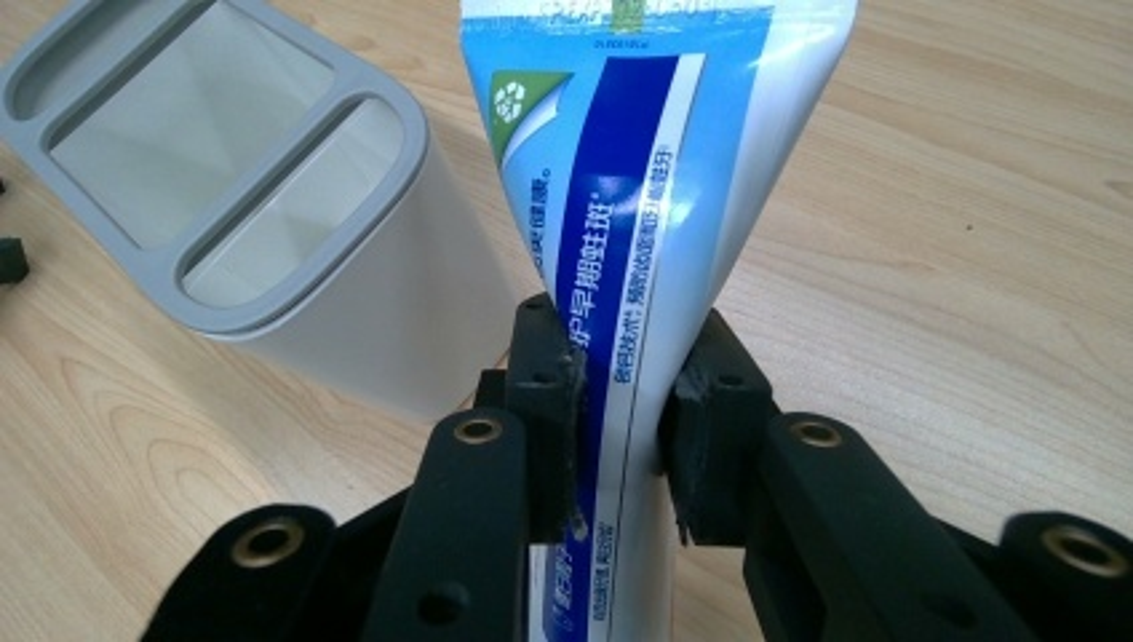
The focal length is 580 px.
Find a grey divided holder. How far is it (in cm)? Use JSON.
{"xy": [148, 143], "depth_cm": 17.3}
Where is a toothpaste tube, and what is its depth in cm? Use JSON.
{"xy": [648, 97], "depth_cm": 7.0}
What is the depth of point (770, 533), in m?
0.072
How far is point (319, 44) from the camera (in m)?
0.157
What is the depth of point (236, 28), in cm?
17.7
